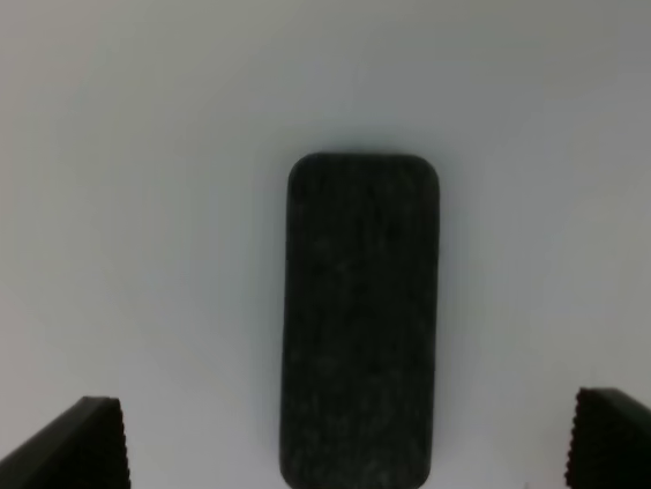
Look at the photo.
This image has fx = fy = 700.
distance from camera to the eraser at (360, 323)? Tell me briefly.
The camera is 24.6 cm from the eraser at (360, 323).

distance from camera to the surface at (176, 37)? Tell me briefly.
The camera is 26.3 cm from the surface at (176, 37).

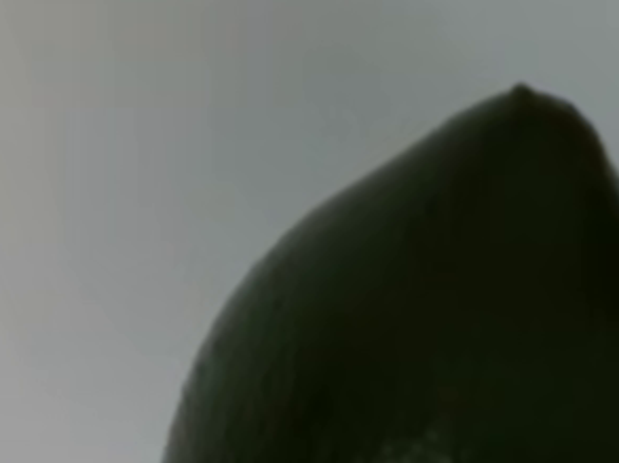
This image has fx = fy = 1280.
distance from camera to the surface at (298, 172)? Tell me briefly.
The camera is 21.2 cm from the surface at (298, 172).

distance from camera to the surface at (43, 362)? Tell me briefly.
The camera is 21.2 cm from the surface at (43, 362).

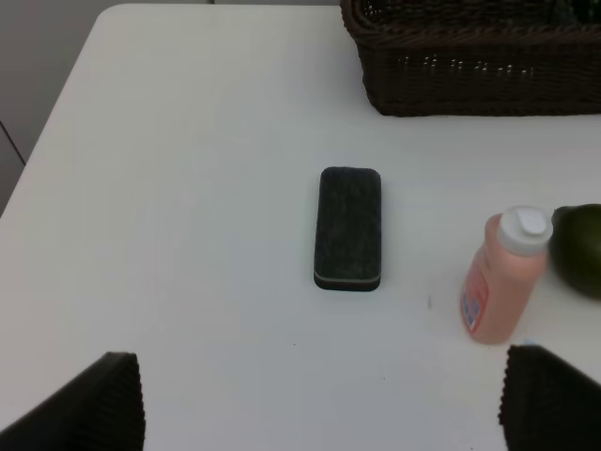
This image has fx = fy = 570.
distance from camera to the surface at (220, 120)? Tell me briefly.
The camera is 54.2 cm from the surface at (220, 120).

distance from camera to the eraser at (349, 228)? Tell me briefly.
The camera is 44.0 cm from the eraser at (349, 228).

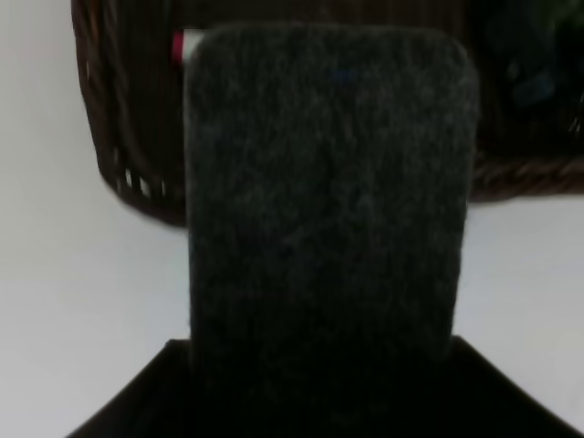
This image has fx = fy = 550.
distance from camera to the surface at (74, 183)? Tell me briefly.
The camera is 29.9 cm from the surface at (74, 183).

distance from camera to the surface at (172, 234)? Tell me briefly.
The camera is 31.2 cm from the surface at (172, 234).

